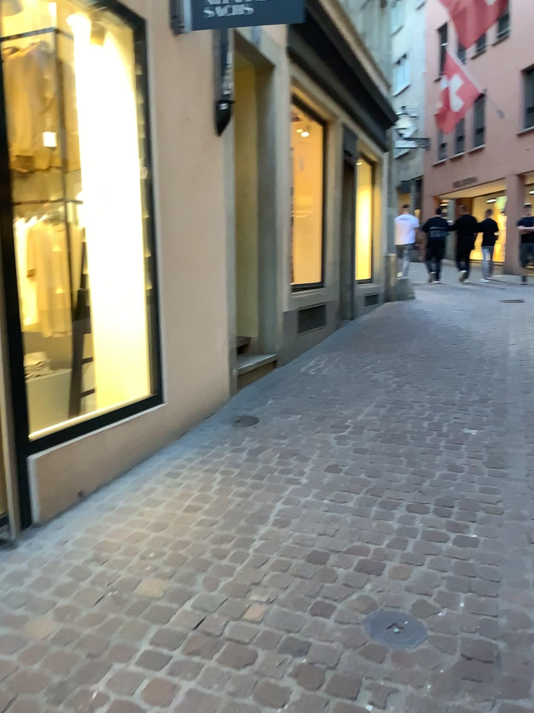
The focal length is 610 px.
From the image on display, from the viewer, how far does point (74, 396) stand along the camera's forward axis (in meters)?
3.89

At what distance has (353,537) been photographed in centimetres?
257

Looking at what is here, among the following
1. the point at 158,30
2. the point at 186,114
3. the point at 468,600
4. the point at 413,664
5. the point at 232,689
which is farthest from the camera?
the point at 186,114

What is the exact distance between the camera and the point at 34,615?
2052 mm

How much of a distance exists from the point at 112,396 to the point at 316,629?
2247 millimetres

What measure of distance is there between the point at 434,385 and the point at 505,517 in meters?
2.36

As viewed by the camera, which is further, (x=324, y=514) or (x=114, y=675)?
(x=324, y=514)

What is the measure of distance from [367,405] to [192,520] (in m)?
2.11

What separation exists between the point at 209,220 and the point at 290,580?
109 inches

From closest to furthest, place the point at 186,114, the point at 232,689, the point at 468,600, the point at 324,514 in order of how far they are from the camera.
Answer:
the point at 232,689 < the point at 468,600 < the point at 324,514 < the point at 186,114

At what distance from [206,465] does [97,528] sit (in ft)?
2.90

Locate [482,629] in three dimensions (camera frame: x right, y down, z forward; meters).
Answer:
(0.69, 0.87, 1.96)

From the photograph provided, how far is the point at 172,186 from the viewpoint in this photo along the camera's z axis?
12.9 feet

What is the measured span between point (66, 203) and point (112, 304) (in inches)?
43.9

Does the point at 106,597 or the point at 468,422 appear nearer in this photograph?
the point at 106,597

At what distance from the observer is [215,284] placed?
14.9ft

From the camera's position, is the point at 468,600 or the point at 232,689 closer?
the point at 232,689

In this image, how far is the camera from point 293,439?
153 inches

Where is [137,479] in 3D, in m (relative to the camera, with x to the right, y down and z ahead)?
(-0.68, 0.65, 3.24)

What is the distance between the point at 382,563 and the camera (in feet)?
7.74

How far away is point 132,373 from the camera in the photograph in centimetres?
375

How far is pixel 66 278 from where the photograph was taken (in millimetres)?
4259

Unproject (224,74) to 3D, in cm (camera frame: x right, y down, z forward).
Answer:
(-30, -201, 435)
